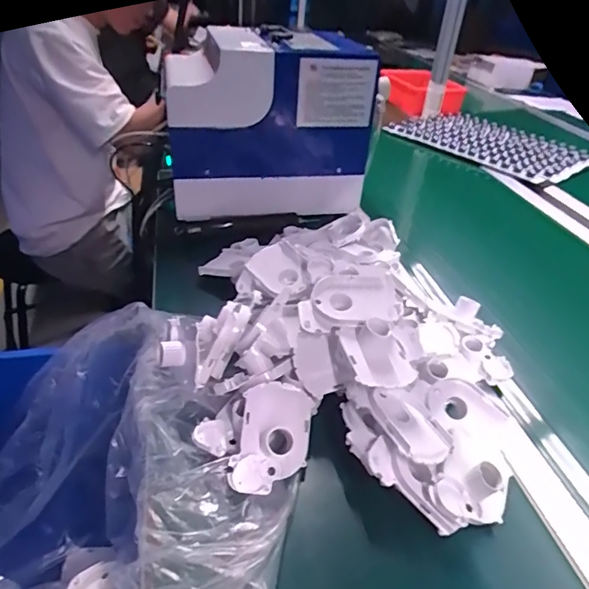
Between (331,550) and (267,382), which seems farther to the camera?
(267,382)

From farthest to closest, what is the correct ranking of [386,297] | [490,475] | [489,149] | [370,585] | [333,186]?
[489,149]
[333,186]
[386,297]
[490,475]
[370,585]

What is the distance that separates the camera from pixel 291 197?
30.75 inches

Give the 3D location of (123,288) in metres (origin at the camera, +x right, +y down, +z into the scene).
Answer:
(-0.431, -0.016, 1.201)

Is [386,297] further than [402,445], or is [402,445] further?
[386,297]

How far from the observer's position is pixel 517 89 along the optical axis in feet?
5.55

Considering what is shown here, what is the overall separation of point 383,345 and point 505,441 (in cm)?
16.4

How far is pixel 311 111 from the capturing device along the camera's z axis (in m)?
0.70

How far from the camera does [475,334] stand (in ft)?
1.89

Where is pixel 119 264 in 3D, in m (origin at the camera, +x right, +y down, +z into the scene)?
(-0.409, -0.071, 1.113)

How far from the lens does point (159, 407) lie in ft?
1.60

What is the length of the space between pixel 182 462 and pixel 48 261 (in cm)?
82.1

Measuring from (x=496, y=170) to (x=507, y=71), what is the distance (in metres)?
0.83

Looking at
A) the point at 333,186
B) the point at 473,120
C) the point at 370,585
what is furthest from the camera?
the point at 473,120

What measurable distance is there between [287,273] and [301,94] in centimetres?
29.7

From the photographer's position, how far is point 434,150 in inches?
47.25

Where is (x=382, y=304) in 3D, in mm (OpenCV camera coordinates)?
(93, 11, 502)

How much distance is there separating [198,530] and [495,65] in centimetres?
179.8

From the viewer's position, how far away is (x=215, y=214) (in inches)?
30.40

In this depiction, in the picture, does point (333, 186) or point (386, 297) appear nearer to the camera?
point (386, 297)

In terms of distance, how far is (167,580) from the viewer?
0.37 m

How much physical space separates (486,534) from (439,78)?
1.21 m

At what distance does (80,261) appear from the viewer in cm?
109.1
